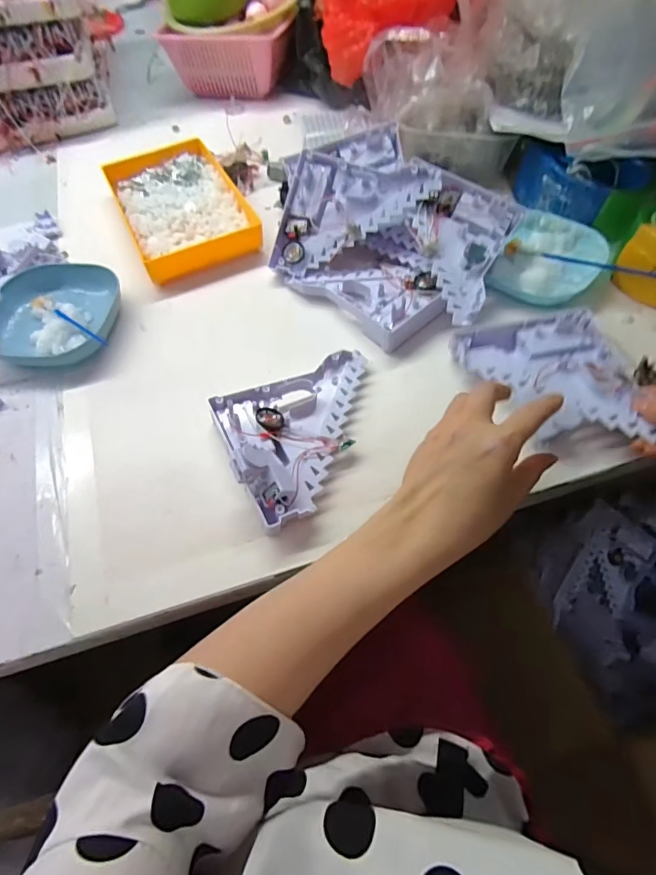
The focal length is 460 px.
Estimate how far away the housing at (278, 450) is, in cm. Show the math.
Endpoints: (214, 421), (367, 365)
Actual size ≈ 14.1 cm
Size in pixels = sqrt((367 - 214)^2 + (421 - 365)^2) = 163 px
Distance = focal length * actual size / size in pixels = 460 * 14.1 / 163 = 39.8 cm
